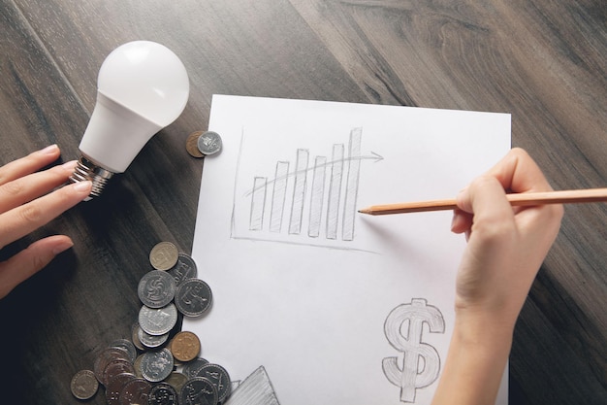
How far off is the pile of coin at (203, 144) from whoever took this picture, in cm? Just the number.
56.7
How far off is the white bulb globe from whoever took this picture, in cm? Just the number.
52.1
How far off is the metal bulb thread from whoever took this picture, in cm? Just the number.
55.2
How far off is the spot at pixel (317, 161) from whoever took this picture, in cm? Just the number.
56.3
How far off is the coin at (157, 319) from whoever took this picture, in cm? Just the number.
55.2
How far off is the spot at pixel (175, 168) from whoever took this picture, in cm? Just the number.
57.0
